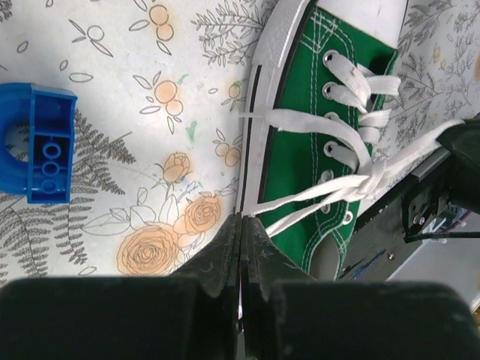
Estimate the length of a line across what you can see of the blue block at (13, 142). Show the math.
Real size: about 4.6 cm
Opposite edges: (10, 193), (17, 83)
Apparent size = sqrt((17 - 10)^2 + (193 - 83)^2) = 110 px
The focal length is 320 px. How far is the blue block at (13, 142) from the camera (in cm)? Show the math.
Depth = focal length * real size / apparent size = 320 * 4.6 / 110 = 13.4 cm
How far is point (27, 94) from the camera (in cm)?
13.1
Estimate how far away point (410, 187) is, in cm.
36.1
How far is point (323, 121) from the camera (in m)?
0.180
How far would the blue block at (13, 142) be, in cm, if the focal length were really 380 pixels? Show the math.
Depth = focal length * real size / apparent size = 380 * 4.6 / 110 = 15.9 cm
